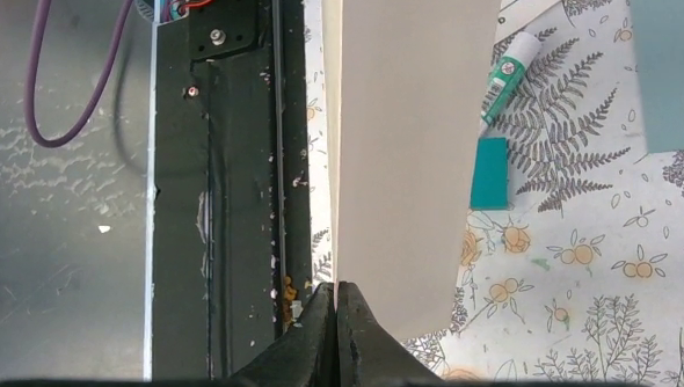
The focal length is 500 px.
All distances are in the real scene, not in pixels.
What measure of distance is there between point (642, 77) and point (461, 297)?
194mm

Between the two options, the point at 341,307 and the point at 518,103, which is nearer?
the point at 341,307

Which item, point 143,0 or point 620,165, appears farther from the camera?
point 143,0

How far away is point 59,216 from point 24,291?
0.083 meters

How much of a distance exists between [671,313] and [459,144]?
23.1 centimetres

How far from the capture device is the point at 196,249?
0.430 metres

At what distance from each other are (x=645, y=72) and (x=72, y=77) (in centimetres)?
52.5

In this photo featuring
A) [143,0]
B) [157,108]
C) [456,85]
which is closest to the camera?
[456,85]

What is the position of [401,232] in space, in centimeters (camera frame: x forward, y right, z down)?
(16.7, 2.0, 1.3)

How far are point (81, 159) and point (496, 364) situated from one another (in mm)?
430

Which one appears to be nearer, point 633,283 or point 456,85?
point 456,85

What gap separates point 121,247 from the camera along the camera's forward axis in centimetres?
46.1

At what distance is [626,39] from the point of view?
1.164 ft

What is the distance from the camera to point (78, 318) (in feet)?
1.508

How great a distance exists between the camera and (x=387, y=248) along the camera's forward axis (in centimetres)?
16.4

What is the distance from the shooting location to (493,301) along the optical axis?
34.4 cm

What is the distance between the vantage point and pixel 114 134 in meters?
0.495

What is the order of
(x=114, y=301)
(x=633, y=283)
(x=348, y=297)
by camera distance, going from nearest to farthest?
(x=348, y=297) → (x=633, y=283) → (x=114, y=301)

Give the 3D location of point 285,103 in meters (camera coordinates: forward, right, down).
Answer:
(0.441, -0.049, -0.077)

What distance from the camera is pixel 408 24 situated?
5.99 inches

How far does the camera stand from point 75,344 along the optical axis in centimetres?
45.4

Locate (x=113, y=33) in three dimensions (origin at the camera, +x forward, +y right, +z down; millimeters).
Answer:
(527, -236, -165)

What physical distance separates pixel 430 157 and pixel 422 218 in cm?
2.1
